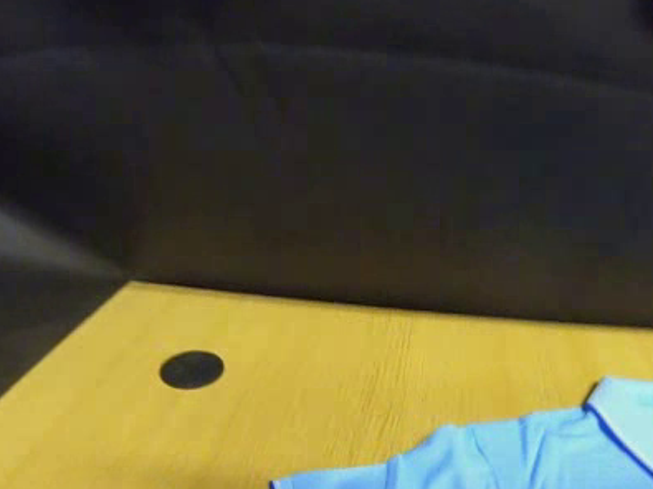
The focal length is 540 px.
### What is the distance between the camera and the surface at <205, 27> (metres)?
0.32 m

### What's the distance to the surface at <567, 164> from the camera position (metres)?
0.34 m

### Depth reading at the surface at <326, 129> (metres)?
0.36 m

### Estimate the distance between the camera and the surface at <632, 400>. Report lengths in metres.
0.35 m

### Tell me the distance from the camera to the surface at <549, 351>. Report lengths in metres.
0.41 m

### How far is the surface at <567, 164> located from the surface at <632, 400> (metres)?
0.21 m

